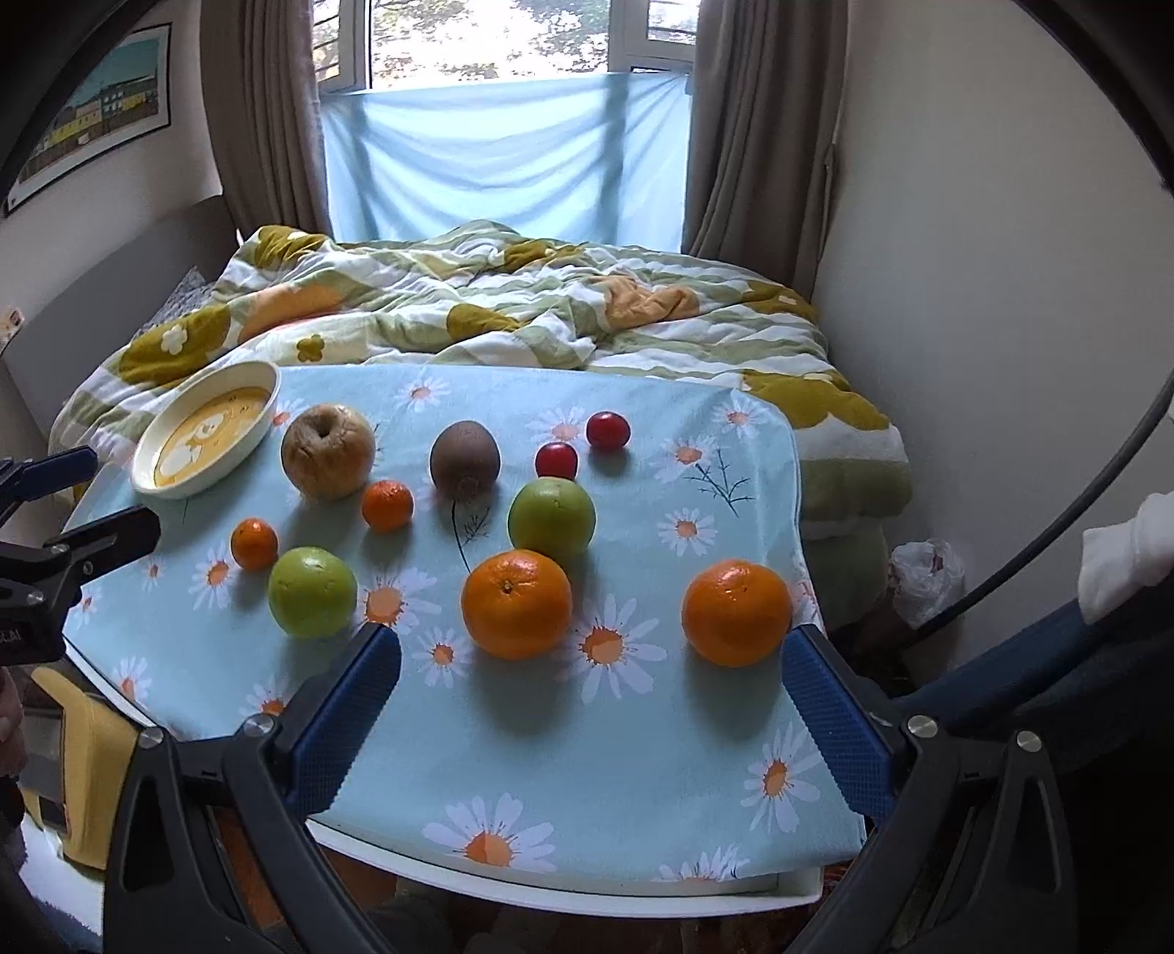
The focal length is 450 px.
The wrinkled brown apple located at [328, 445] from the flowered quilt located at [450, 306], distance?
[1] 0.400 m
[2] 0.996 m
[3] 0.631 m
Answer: 3
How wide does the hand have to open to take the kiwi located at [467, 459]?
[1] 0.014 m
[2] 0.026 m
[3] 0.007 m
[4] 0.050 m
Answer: 4
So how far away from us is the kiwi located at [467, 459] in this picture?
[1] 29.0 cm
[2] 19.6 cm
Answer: 1
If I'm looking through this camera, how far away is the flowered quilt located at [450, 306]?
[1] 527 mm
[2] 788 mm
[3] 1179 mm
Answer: 2
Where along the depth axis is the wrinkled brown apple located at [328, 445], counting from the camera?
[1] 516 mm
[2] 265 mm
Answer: 2
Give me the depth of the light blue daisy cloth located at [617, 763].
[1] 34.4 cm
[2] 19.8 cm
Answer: 2
